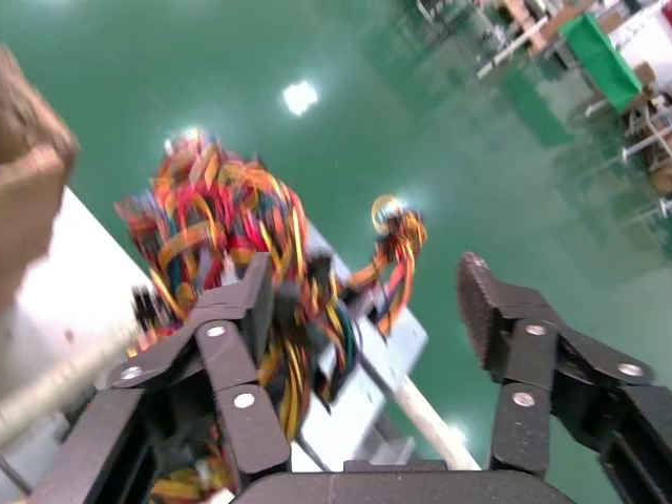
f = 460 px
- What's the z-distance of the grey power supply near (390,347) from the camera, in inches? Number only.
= 15.5
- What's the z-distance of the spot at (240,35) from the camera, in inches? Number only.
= 81.9
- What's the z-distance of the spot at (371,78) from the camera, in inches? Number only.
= 107.9
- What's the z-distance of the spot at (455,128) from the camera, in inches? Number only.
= 127.9
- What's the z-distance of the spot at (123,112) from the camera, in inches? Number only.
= 59.0
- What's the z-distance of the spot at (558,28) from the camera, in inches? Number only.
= 168.8
